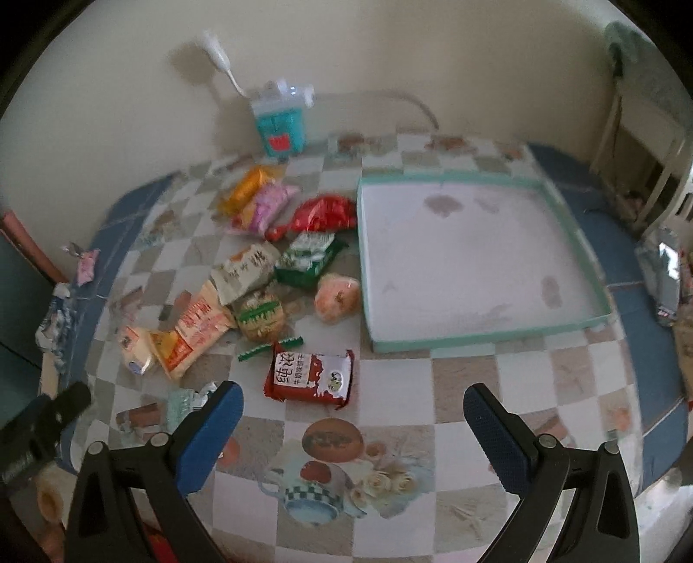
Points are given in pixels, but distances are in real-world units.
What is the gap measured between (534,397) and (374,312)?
0.184 metres

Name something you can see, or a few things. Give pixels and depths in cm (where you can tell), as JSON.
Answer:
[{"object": "round peach bun", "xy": [337, 298], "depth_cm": 24.6}, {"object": "teal box", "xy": [282, 126], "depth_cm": 38.3}, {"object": "green-white packet", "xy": [309, 259], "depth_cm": 26.1}, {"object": "silver bag", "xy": [660, 272]}, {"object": "red bag", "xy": [322, 212], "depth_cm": 30.4}, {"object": "red-and-white packet", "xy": [312, 376], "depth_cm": 21.4}]

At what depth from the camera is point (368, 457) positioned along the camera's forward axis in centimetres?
19.8

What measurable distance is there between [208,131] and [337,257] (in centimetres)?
46.6

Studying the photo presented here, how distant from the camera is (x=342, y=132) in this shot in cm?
46.4

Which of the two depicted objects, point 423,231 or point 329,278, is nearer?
point 329,278

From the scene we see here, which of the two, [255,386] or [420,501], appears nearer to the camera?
[420,501]

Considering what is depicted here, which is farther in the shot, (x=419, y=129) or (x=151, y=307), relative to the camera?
(x=419, y=129)

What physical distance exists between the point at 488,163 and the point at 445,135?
0.107 metres

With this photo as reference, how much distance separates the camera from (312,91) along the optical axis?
355mm

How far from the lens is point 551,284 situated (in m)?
0.252

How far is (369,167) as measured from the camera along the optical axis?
388mm

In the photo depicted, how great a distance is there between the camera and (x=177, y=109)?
14.38 inches

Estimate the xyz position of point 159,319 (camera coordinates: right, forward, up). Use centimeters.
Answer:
(-25.9, 29.1, -1.9)

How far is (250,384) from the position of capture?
24.0 centimetres

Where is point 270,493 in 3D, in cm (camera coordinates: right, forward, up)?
(-7.1, 18.4, -16.5)

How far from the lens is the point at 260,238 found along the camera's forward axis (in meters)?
0.334

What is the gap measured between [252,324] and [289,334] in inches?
1.51
